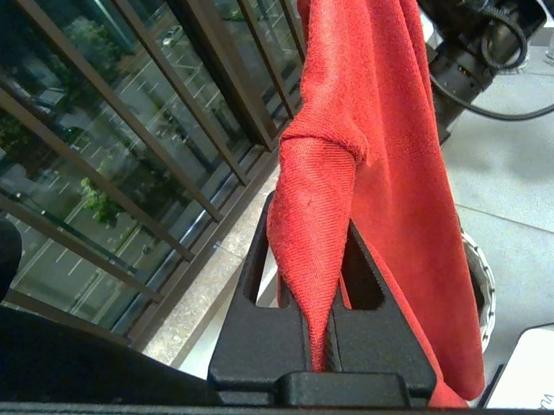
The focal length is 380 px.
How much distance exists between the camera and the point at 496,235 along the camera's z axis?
1.055 metres

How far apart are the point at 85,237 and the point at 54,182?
142mm

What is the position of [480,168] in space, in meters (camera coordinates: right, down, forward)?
(0.640, -0.122, 1.184)

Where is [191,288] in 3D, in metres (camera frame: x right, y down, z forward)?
(-0.233, 0.220, 1.008)

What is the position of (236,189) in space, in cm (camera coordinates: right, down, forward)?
(-11.3, -4.9, 104.3)

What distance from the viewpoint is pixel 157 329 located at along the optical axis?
973 millimetres

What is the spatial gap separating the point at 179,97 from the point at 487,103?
3.454 ft

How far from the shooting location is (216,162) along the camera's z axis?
1.004m

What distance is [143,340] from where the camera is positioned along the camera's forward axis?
954mm

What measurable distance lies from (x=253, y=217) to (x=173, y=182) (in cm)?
24.8

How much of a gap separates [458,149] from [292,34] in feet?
2.178

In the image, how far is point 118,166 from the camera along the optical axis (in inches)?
31.60

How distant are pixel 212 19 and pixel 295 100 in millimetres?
366

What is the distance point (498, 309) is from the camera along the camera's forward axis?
0.945 metres

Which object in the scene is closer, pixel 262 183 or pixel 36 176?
pixel 36 176

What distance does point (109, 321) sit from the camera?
2.982ft

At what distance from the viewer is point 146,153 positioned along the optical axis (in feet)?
2.755

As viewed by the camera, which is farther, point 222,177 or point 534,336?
point 222,177

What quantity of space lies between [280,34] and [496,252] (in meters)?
0.840

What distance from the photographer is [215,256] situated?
1032 millimetres

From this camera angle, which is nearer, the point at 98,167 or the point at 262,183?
the point at 98,167
